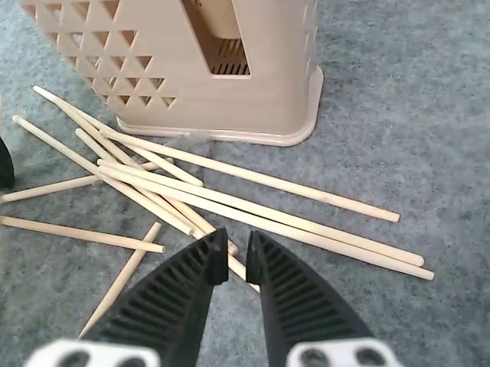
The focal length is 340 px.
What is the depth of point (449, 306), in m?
0.16
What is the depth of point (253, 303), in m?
0.17
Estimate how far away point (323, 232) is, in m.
0.18
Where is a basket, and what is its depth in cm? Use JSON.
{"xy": [253, 100], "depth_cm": 18.9}
